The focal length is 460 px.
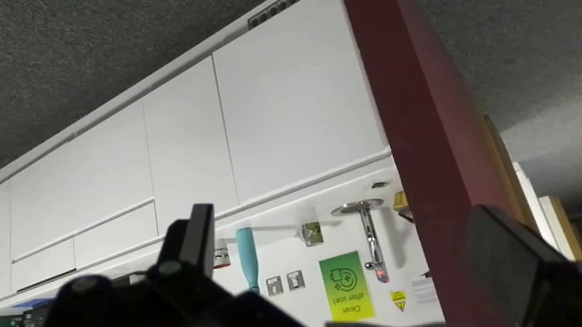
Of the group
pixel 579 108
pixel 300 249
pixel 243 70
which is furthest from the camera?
pixel 579 108

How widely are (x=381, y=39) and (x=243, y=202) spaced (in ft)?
2.505

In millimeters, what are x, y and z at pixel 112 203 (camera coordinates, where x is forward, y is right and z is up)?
(2165, -860, -192)

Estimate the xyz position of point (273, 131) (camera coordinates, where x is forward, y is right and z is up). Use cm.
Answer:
(176.4, -7.1, 12.1)

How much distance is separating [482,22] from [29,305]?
3.003 metres

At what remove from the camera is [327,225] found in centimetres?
217.4

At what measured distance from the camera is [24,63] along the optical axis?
1977 mm

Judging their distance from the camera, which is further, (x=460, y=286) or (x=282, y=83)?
(x=282, y=83)

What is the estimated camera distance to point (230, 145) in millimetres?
1851

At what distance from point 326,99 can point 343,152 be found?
0.209 metres

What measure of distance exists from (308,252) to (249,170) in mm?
644

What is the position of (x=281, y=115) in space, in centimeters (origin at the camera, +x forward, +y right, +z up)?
(175.5, -4.0, 18.2)

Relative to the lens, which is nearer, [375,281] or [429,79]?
[429,79]

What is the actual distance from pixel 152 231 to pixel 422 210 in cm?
115.5

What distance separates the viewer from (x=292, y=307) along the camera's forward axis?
221.8 cm

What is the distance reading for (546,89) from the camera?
363.1 centimetres

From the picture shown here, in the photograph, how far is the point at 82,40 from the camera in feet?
6.322

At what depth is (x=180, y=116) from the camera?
6.661ft

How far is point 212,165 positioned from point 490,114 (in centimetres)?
279.7

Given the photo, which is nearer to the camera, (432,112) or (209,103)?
(432,112)

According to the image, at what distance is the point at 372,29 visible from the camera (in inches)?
63.70

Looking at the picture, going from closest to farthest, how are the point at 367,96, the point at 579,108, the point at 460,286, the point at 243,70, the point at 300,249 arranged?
the point at 460,286 < the point at 367,96 < the point at 243,70 < the point at 300,249 < the point at 579,108

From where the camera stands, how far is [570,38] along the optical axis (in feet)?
9.688
